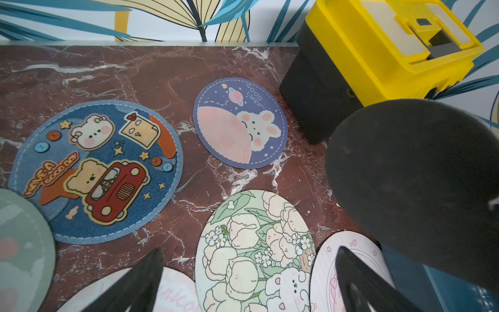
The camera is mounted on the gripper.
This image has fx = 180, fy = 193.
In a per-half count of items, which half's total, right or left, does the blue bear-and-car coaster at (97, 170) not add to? right
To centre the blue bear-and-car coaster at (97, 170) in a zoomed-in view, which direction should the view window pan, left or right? left
